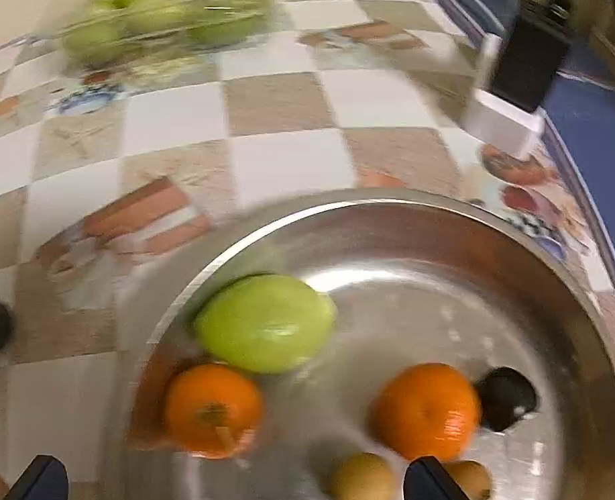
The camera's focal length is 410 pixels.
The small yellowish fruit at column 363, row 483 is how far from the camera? about 13.2cm
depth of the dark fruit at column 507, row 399 about 15.1cm
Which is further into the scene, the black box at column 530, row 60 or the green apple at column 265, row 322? the black box
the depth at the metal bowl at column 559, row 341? about 17.1cm
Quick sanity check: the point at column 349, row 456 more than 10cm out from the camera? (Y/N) Y
